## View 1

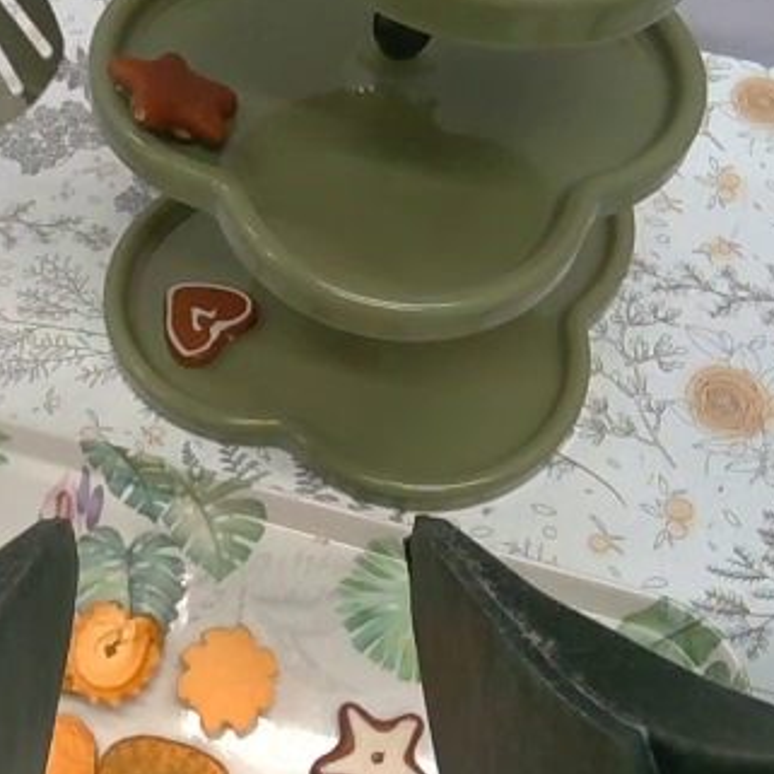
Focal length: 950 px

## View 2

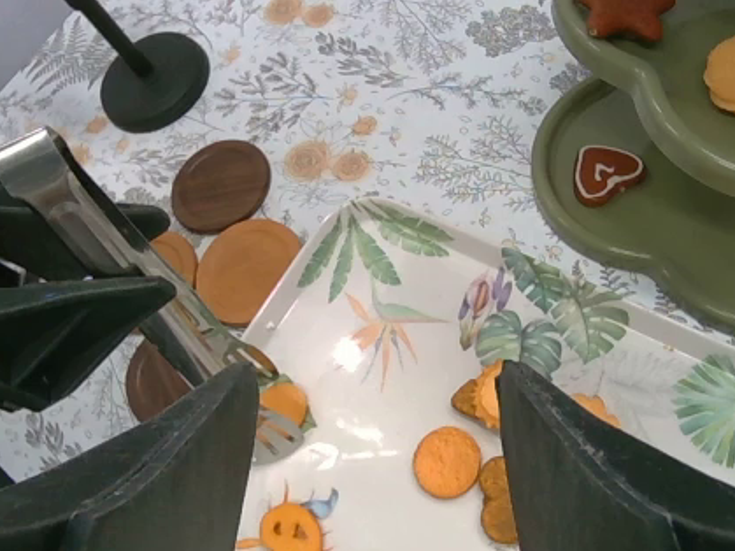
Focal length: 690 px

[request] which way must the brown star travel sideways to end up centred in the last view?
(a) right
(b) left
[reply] b
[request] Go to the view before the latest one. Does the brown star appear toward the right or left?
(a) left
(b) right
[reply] a
